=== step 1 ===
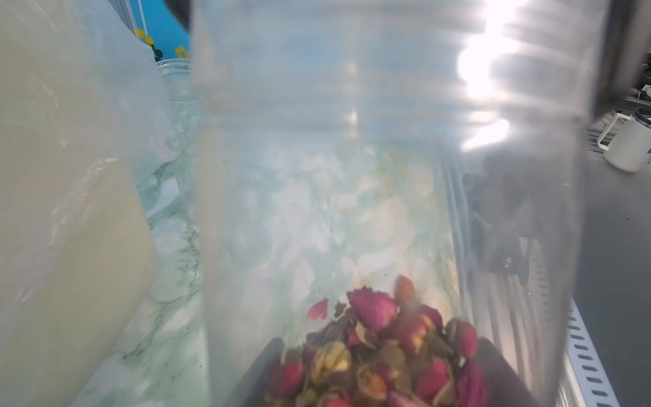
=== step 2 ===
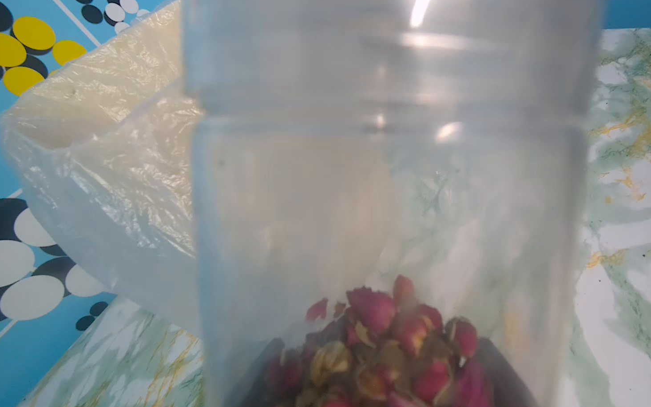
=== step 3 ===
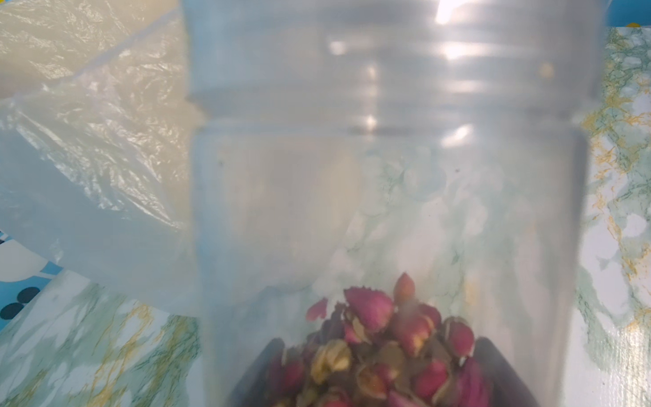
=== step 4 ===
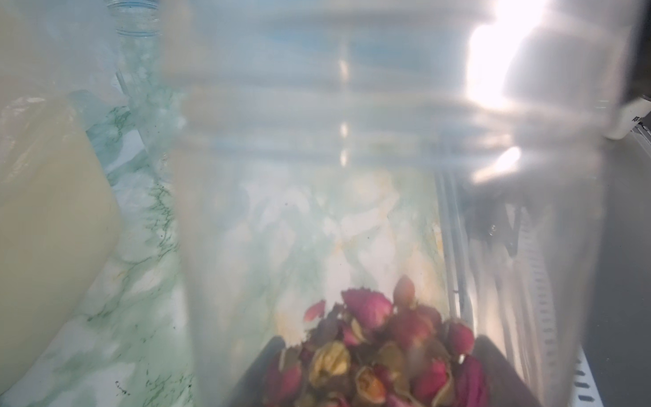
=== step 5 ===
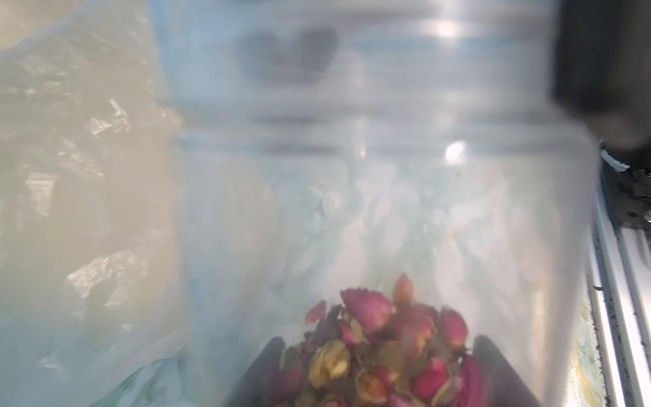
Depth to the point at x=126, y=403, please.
It's about 12.9 inches away.
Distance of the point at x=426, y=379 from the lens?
It's roughly 4.2 inches from the lens.
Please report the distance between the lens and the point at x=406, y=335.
Its depth is about 6.8 inches.
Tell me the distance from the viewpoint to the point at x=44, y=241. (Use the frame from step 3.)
Roughly 7.1 inches from the viewpoint.
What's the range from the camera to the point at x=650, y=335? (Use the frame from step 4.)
12.8 inches.
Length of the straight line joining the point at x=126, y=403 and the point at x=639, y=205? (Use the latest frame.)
Somewhere around 22.3 inches.
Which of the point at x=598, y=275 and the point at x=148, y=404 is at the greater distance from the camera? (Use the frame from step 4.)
The point at x=598, y=275 is further.
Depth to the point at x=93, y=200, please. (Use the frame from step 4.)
The camera is 10.7 inches from the point at x=93, y=200.
